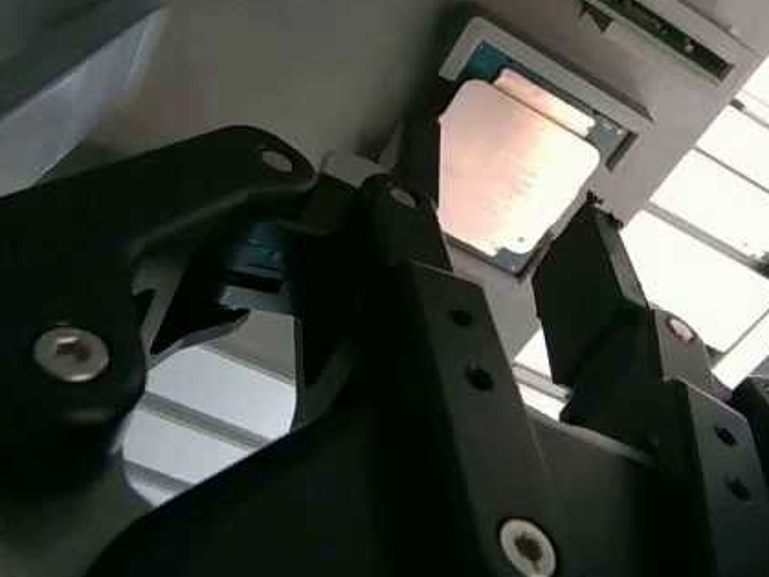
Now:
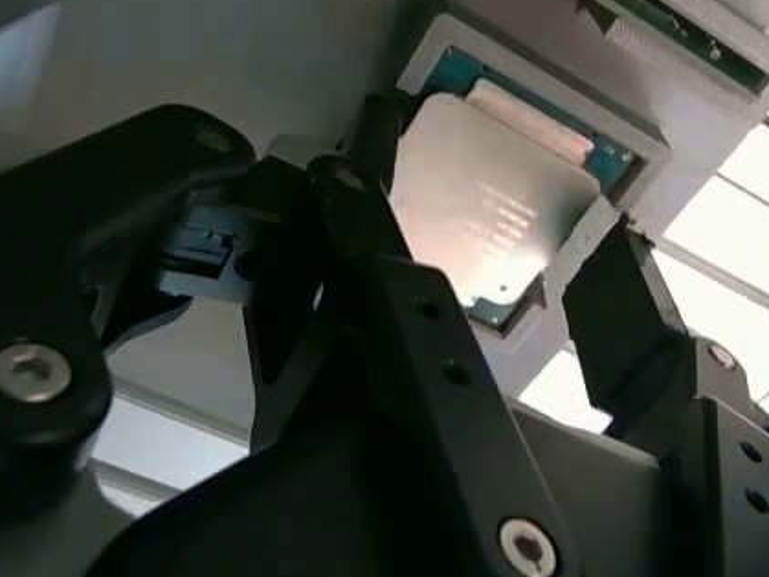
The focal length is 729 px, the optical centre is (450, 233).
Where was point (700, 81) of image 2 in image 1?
[677, 71]
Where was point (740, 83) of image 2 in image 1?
[709, 72]
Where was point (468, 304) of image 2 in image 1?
[492, 254]
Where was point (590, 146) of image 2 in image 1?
[591, 122]
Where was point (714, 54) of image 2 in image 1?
[688, 48]
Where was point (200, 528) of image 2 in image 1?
on the gripper
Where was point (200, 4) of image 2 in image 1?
[281, 9]
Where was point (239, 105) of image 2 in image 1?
[308, 91]
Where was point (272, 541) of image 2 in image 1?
on the gripper
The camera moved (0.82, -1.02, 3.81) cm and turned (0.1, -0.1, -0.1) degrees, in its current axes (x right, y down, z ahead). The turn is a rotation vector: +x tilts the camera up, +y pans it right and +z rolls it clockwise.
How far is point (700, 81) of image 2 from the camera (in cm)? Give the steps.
Match in image 1: (677, 71)
Lens distortion: small
With the camera's turn undone = (677, 71) rotated by (-0.1, 0.1, 0.1) degrees = (679, 73)
Shift in x = 679 − 700 = -21 px
Pixels from centre = 679 − 450 = 229 px
Depth = (focal length × move right − pixels from centre × move ahead) ÷ shift = (729 × 0.82 − 229 × 3.81) ÷ (-21) = (597.78 − 872.49) ÷ (-21) = -274.71 ÷ (-21) = 13.1 cm
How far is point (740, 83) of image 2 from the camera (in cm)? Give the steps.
Match in image 1: (709, 72)
Lens distortion: small
With the camera's turn undone = (709, 72) rotated by (-0.1, 0.1, 0.1) degrees = (711, 74)
Shift in x = 711 − 740 = -29 px
Pixels from centre = 711 − 450 = 261 px
Depth = (focal length × move right − pixels from centre × move ahead) ÷ shift = (729 × 0.82 − 261 × 3.81) ÷ (-29) = (597.78 − 994.41) ÷ (-29) = -396.63 ÷ (-29) = 13.7 cm
